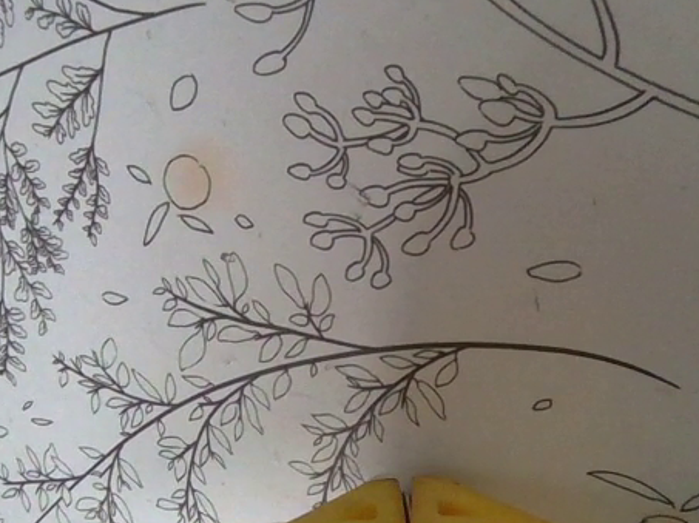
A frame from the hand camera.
> Let me know the depth of the surface at [320, 386].
(a) 23 centimeters
(b) 15 centimeters
(c) 6 centimeters
(d) 10 centimeters
(d) 10 centimeters
> Measure the surface at [619, 65] to the surface at [462, 506], straight line.
(a) 6 centimeters
(b) 4 centimeters
(a) 6 centimeters
> Estimate the distance from the camera to the surface at [642, 39].
(a) 2 centimeters
(b) 1 centimeter
(c) 7 centimeters
(d) 4 centimeters
(c) 7 centimeters
> Estimate how far the surface at [571, 454] lies from the surface at [320, 386] in the physical scene.
(a) 6 centimeters
(b) 4 centimeters
(b) 4 centimeters
> the depth at the surface at [571, 454]?
(a) 13 centimeters
(b) 8 centimeters
(b) 8 centimeters
> What distance is there between the surface at [661, 509] and the surface at [642, 39]?
(a) 6 centimeters
(b) 13 centimeters
(a) 6 centimeters
